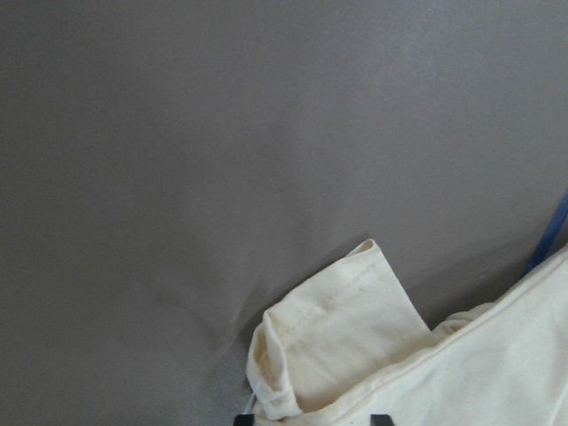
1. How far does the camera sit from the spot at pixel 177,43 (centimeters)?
It's roughly 15cm from the lens.
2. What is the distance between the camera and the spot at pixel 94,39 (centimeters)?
15cm from the camera.
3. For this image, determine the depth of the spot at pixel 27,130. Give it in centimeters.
Its depth is about 14cm.
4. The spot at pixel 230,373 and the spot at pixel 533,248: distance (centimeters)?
Looks like 17cm.
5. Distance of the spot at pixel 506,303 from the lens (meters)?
Roughly 0.22m from the viewpoint.
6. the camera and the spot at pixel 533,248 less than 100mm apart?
no
